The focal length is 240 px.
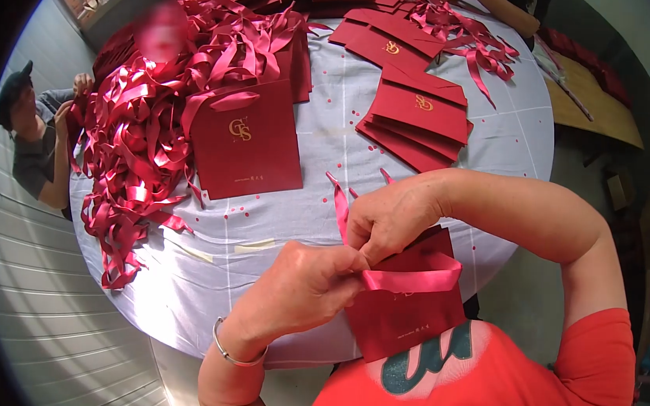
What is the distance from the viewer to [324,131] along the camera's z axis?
326 mm

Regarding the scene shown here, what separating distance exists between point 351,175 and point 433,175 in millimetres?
137

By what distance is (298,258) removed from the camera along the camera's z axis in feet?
0.573

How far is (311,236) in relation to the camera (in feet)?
0.967

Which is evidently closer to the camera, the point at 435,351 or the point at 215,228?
the point at 435,351

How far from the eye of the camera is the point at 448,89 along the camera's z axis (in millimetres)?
313

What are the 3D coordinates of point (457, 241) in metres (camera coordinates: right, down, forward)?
(0.173, 0.050, 0.281)

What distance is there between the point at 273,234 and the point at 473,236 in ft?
0.868

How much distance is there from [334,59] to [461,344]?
0.453m

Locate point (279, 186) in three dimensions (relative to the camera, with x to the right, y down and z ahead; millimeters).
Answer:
(-58, -21, 309)

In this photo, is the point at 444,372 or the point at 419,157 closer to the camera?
the point at 444,372

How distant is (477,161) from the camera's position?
29.8 cm

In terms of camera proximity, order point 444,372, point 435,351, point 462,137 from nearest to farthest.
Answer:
point 444,372 < point 435,351 < point 462,137

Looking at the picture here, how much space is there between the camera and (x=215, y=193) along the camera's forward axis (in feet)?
1.034

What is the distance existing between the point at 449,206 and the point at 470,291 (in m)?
0.164

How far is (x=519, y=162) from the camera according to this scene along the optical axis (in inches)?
11.66

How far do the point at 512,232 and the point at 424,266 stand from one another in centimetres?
9.8

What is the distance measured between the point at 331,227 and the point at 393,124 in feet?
0.518

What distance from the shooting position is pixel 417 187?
18.5 centimetres

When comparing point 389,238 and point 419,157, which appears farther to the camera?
point 419,157

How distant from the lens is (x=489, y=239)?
0.906 ft

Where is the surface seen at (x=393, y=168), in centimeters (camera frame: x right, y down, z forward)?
(8.9, -4.6, 30.6)

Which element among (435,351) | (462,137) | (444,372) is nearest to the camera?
(444,372)
